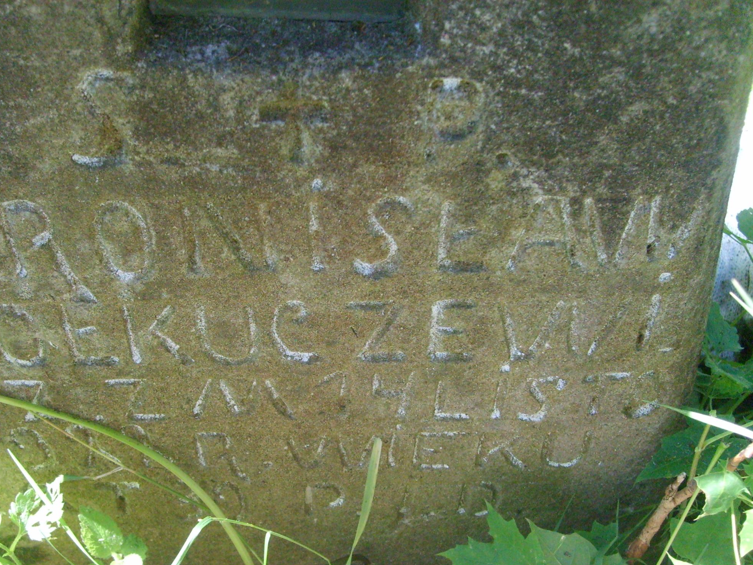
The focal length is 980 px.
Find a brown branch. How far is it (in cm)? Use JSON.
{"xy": [660, 516], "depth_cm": 47.5}
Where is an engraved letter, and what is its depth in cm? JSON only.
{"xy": [36, 242], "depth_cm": 42.5}
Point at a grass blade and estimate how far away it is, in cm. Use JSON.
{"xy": [148, 454], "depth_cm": 47.3}
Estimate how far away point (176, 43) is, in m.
0.388
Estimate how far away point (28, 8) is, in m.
0.378
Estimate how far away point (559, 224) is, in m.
0.427
